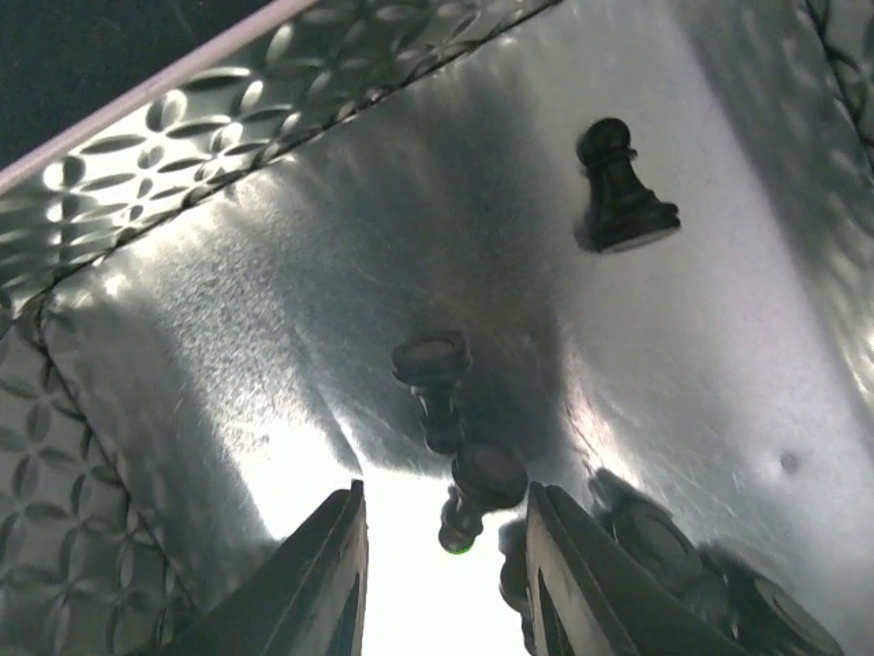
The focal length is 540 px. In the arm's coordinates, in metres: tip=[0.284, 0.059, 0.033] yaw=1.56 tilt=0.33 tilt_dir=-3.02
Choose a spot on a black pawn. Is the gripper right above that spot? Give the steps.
Black pawn: pixel (626, 217)
Where the gripper would land: (450, 471)
Error right in the picture ≈ 0.031 m
Error up in the picture ≈ 0.052 m
Picture right, in the arm's axes = (cos(yaw), sin(yaw)) = (cos(1.56), sin(1.56)) = (0.011, 1.000)
Picture up, in the arm's axes = (-sin(yaw), cos(yaw)) = (-1.000, 0.011)
Move = error right × picture right + error up × picture up = 0.031 × (0.011, 1.000) + 0.052 × (-1.000, 0.011) = (-0.052, 0.032) m
New position = tip + move = (0.284, 0.059) + (-0.052, 0.032) = (0.232, 0.091) m
Distance to move = √((-0.052)² + 0.032²) = 0.061 m
Lined up (within 0.02 m)? 0.061 ≥ 0.02, so no
